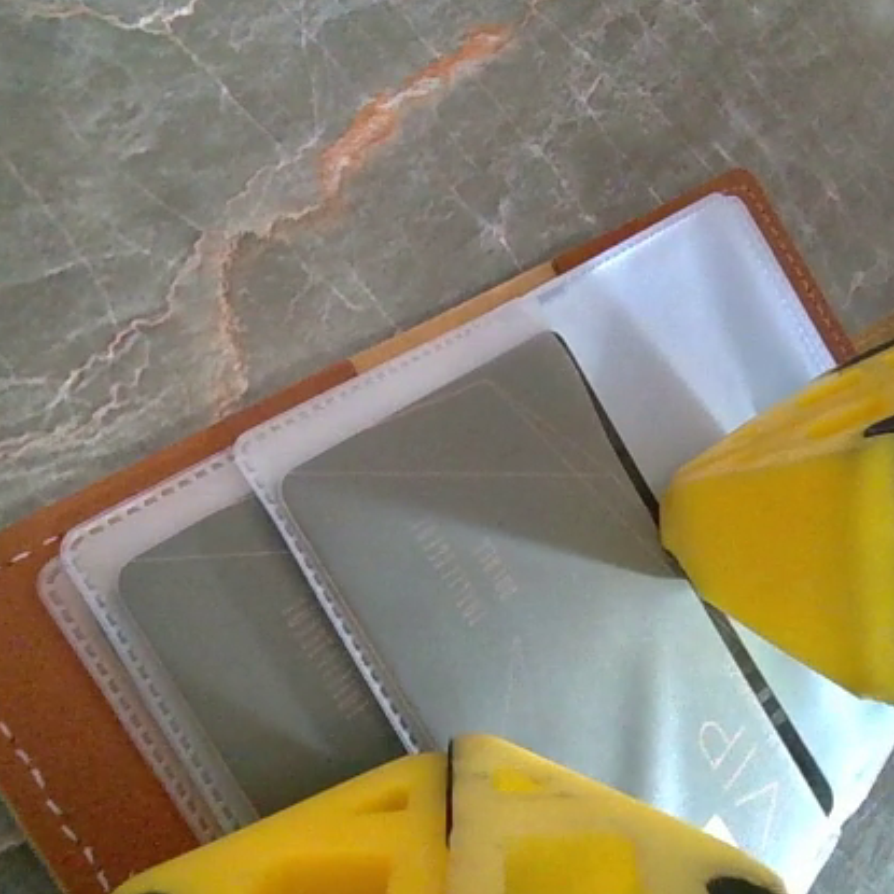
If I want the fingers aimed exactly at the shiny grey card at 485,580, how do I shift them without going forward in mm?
Right: 3 millimeters, up: 11 millimeters
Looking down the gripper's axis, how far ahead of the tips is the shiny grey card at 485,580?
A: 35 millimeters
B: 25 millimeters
B
